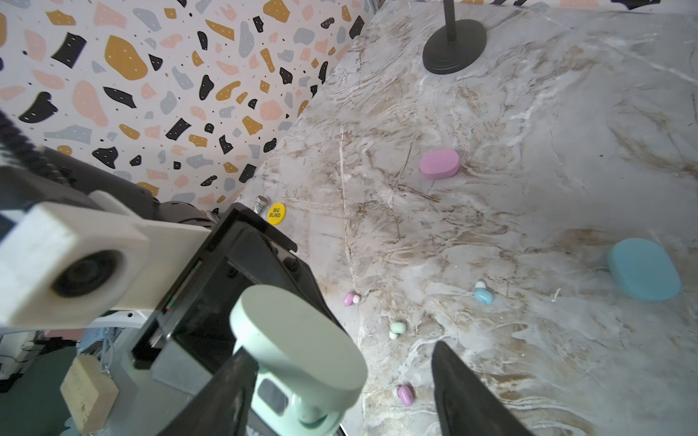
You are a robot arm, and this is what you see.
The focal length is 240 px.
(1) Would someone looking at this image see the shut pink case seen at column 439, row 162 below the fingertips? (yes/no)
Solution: no
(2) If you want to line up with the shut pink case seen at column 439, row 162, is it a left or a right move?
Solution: right
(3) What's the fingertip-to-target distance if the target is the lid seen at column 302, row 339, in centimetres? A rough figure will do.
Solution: 2 cm
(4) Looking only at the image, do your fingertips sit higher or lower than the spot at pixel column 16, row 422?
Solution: higher
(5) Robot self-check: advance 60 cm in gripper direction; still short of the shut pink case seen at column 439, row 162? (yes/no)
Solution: no
